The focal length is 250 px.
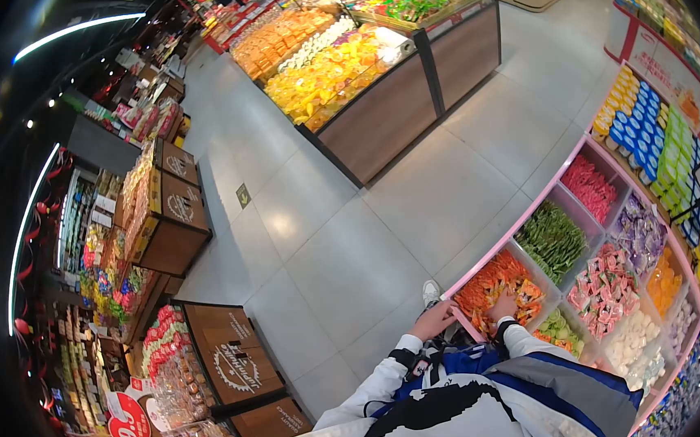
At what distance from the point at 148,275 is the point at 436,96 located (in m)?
3.230

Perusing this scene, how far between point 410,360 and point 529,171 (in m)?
1.454

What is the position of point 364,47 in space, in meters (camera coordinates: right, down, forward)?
(0.065, -0.963, 1.179)

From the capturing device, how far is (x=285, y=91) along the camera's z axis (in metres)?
1.353

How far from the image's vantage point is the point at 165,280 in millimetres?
2292

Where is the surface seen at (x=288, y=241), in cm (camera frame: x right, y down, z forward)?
(-50.0, 18.9, 198.9)

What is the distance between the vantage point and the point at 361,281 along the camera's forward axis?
1579 millimetres

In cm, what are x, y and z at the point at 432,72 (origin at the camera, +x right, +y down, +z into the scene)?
(46.1, -84.0, 120.7)

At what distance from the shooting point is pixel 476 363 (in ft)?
1.297

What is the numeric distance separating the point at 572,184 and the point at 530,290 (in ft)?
1.338

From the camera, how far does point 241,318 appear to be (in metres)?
1.715

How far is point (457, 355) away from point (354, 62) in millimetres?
1356

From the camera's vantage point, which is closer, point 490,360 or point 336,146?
point 490,360

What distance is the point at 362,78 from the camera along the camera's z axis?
1106mm

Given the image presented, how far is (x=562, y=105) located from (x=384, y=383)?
82.16 inches

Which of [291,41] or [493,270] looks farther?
[291,41]

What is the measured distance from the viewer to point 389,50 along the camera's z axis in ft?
3.423

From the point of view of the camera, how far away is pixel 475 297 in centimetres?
67.3

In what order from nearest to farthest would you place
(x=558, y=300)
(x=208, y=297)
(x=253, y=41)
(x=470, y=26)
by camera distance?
1. (x=558, y=300)
2. (x=470, y=26)
3. (x=253, y=41)
4. (x=208, y=297)

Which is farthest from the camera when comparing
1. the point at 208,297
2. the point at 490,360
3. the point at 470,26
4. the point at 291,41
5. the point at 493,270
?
the point at 208,297

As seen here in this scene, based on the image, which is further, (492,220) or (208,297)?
(208,297)

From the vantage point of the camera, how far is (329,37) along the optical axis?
133.8 centimetres

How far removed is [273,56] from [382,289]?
1.724m
